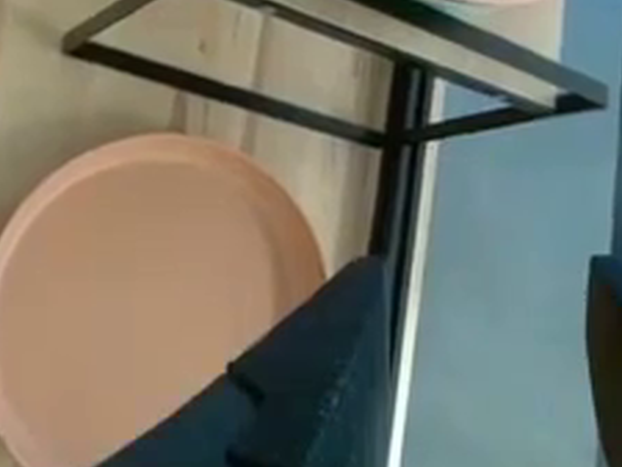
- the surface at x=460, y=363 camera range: 171.0 centimeters
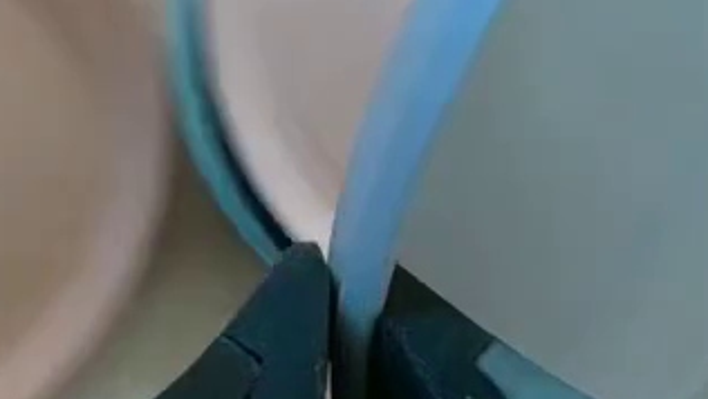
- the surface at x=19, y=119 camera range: 20.4 centimeters
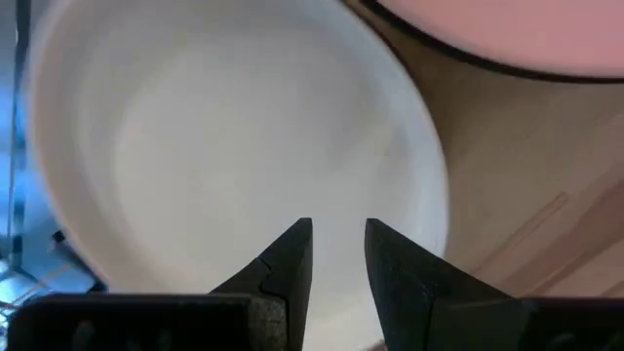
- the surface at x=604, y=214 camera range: 26.6 centimeters
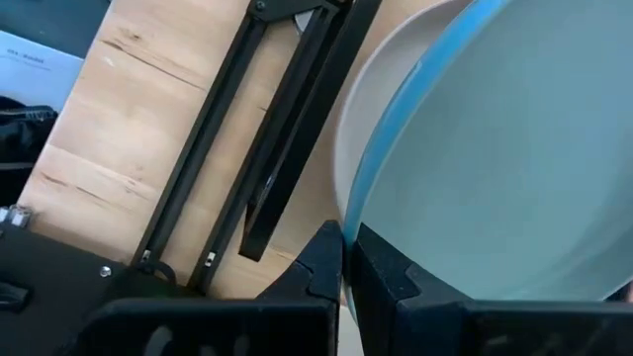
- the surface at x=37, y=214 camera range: 29.4 centimeters
